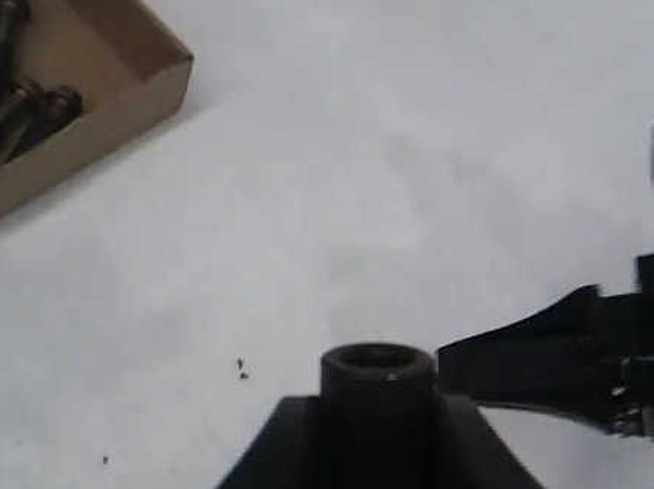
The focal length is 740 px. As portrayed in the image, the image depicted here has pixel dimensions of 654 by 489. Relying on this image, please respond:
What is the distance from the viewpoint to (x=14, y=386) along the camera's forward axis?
0.359m

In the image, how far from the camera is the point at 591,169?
0.554 m

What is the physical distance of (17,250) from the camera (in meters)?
0.388

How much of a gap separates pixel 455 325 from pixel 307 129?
15.8 centimetres

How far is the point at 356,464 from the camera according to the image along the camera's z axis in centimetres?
10.1

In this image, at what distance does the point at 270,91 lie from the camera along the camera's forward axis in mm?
485

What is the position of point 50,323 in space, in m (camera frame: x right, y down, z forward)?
(-0.137, 0.039, 0.377)

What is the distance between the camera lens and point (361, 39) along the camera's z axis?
1.750 feet

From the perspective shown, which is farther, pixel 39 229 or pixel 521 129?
pixel 521 129

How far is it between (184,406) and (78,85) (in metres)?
0.196

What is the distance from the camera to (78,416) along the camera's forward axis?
0.362 metres

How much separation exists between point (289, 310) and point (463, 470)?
0.334 m

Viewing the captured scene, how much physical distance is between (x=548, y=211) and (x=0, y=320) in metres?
0.355

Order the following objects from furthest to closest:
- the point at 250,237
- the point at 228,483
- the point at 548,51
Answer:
1. the point at 548,51
2. the point at 250,237
3. the point at 228,483

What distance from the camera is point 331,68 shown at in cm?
51.2

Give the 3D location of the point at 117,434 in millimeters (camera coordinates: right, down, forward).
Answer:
(-101, 92, 364)

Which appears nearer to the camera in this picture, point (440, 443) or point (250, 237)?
point (440, 443)

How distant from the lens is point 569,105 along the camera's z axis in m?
0.577

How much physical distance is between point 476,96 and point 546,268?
0.142 metres

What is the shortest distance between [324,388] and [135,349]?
0.297m

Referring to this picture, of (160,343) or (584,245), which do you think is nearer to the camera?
(160,343)

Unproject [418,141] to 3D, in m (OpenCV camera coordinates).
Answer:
(0.063, -0.072, 0.509)

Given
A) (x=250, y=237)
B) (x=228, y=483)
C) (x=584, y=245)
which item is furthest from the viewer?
(x=584, y=245)
